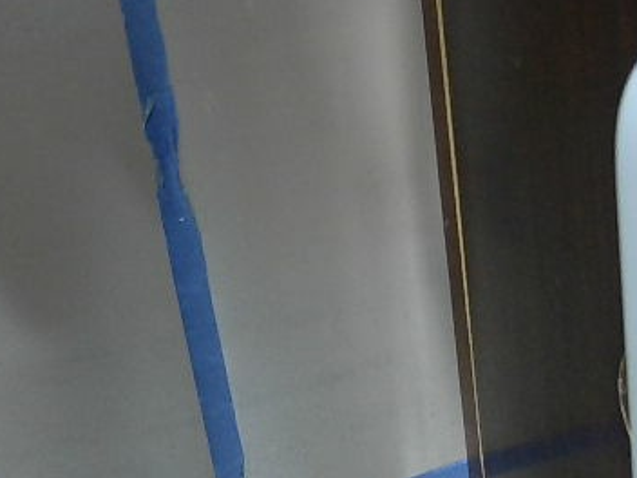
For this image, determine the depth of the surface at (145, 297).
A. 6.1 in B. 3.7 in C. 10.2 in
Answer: C
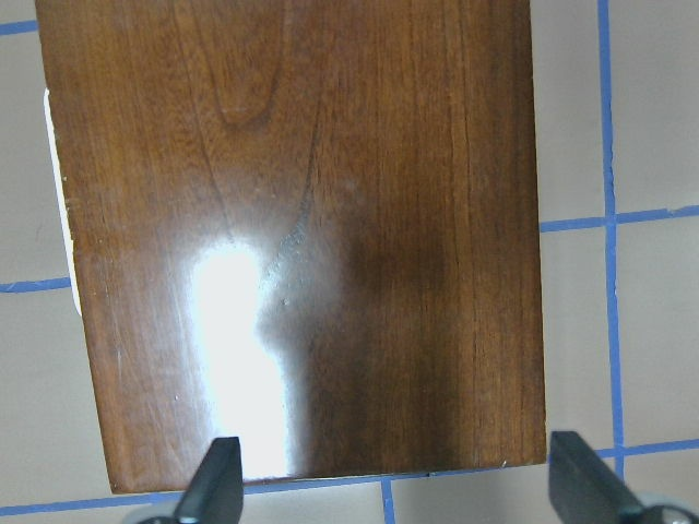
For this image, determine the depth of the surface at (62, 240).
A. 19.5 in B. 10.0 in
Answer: A
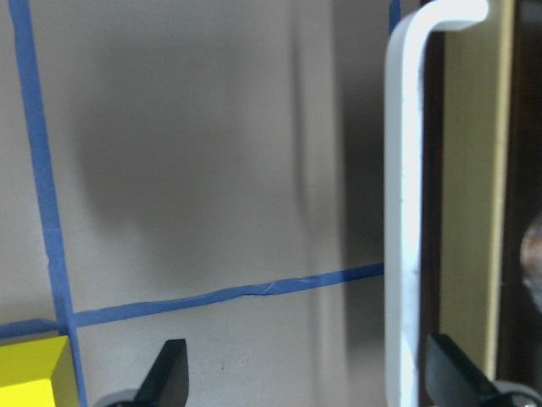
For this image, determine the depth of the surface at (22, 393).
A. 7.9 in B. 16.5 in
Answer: A
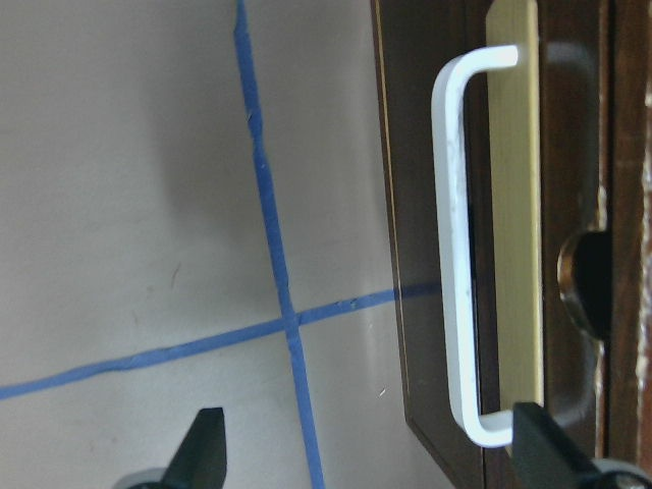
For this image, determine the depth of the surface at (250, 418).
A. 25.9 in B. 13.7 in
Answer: B
